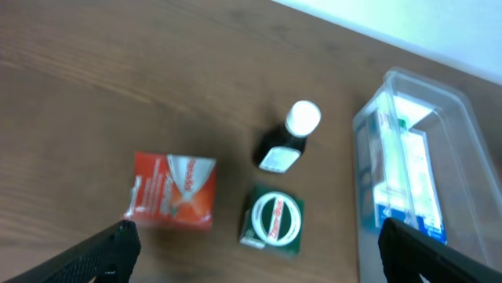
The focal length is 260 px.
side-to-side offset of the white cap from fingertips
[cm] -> 5.0 centimetres to the right.
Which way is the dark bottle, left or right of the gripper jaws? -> Right.
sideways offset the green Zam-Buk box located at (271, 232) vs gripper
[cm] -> 1.9 centimetres to the right.
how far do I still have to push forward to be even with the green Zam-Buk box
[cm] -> 12.9 centimetres.
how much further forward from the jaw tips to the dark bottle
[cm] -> 17.7 centimetres.
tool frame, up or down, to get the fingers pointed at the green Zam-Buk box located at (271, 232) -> Down.
